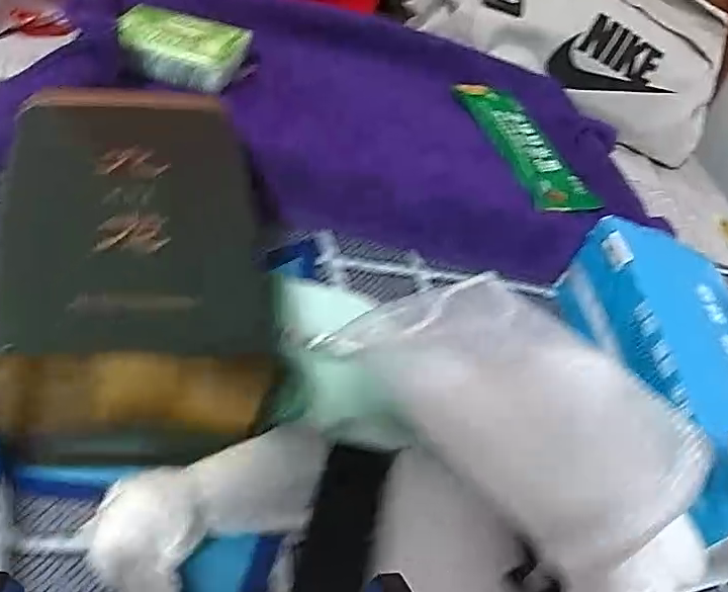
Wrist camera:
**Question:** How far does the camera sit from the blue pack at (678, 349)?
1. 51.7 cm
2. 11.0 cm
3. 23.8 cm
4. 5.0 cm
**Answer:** 3. 23.8 cm

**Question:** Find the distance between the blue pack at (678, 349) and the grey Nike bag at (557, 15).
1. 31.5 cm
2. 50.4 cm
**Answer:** 1. 31.5 cm

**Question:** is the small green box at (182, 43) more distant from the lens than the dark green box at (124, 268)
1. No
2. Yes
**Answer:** 2. Yes

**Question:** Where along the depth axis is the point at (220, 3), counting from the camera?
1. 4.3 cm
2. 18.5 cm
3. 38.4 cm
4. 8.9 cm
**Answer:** 3. 38.4 cm

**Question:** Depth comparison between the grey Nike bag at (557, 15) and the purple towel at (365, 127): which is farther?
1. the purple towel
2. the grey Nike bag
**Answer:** 2. the grey Nike bag

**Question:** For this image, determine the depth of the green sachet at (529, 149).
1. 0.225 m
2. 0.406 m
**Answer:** 2. 0.406 m

